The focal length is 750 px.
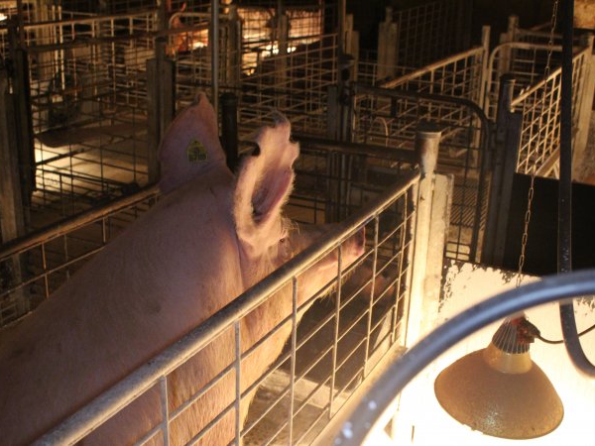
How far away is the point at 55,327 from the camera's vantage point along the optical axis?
147cm

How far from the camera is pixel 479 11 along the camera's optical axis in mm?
9032

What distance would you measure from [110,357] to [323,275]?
0.75 metres

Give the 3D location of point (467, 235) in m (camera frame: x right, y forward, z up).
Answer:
(0.96, 4.23, -0.07)

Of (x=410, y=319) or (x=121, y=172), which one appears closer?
(x=410, y=319)

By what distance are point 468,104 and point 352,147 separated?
2.91ft

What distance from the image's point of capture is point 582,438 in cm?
250

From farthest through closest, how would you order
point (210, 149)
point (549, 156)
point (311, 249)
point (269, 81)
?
point (269, 81), point (549, 156), point (210, 149), point (311, 249)

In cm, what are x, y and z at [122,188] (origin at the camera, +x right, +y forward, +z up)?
(-82, 348, 16)

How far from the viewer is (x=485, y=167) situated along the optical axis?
3366mm

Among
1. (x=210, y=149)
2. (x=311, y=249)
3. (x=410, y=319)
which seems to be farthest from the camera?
(x=410, y=319)

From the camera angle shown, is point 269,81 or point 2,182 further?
point 269,81

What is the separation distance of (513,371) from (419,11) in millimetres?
7937

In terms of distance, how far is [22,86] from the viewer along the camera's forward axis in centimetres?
430

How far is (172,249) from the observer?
5.33 feet

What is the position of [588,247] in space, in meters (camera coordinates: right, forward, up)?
(1.28, 3.30, -0.11)

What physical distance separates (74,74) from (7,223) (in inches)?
136

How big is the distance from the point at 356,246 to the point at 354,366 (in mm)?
733

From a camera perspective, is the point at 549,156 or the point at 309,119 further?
the point at 309,119

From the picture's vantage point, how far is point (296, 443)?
6.91ft

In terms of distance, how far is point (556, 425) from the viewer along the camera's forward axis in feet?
5.13

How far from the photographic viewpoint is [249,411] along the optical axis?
9.31 ft

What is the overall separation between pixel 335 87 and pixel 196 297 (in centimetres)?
220
